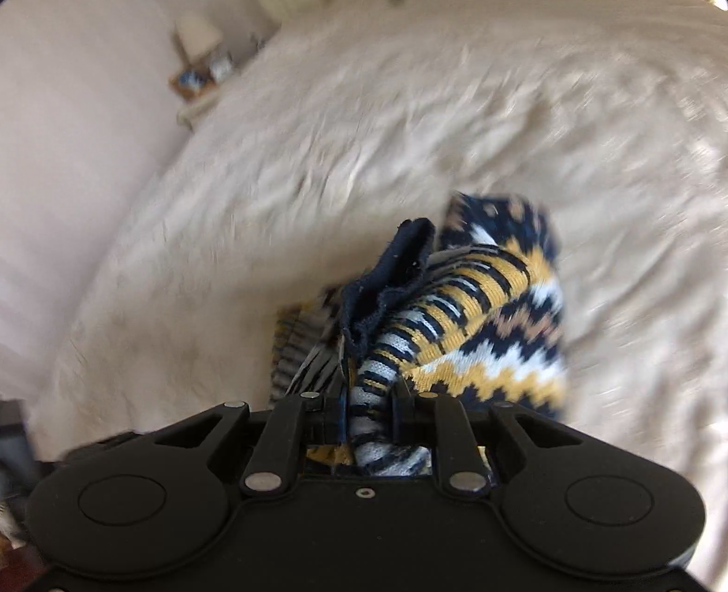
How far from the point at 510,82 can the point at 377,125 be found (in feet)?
0.710

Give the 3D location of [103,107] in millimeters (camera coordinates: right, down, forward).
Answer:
(-1062, -767, 950)

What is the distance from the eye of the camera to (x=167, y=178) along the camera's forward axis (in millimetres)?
663

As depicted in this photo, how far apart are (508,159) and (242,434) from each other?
1.216 ft

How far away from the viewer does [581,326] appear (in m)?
0.227

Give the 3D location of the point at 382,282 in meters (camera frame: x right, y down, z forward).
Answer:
(0.008, -0.006, 0.154)

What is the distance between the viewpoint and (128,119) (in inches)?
42.22

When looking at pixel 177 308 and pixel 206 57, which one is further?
pixel 206 57

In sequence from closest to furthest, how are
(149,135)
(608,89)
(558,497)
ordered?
1. (558,497)
2. (608,89)
3. (149,135)

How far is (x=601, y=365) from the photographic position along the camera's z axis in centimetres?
20.6

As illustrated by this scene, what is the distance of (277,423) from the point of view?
0.258 feet

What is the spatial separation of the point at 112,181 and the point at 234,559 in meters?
1.511

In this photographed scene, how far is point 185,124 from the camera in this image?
4.435ft

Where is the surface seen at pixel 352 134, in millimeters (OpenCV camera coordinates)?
(-17, -239, 475)

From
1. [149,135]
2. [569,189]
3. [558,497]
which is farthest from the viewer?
[149,135]

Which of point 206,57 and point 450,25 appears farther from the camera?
point 206,57

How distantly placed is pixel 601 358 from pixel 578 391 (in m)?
0.032

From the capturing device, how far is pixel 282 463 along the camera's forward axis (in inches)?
2.42

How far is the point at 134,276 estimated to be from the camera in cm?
50.7

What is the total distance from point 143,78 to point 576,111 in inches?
64.86

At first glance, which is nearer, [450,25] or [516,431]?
[516,431]

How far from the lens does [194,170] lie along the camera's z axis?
2.046 ft

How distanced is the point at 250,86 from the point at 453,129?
2.253 feet
